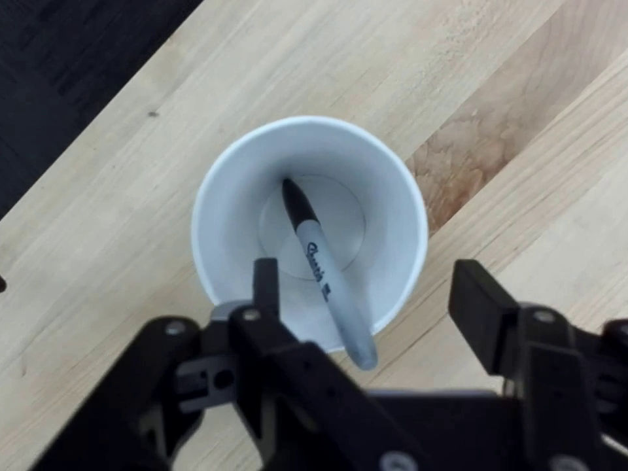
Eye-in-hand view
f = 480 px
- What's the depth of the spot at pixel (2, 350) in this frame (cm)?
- It's about 29.2 cm away.
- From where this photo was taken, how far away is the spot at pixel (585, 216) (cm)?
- 28.5 cm from the camera.
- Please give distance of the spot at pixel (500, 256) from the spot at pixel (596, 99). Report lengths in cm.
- Straight line: 10.2 cm.
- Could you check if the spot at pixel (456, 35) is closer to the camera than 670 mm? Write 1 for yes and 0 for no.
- 1
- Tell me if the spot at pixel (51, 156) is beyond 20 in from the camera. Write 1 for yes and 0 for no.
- 1
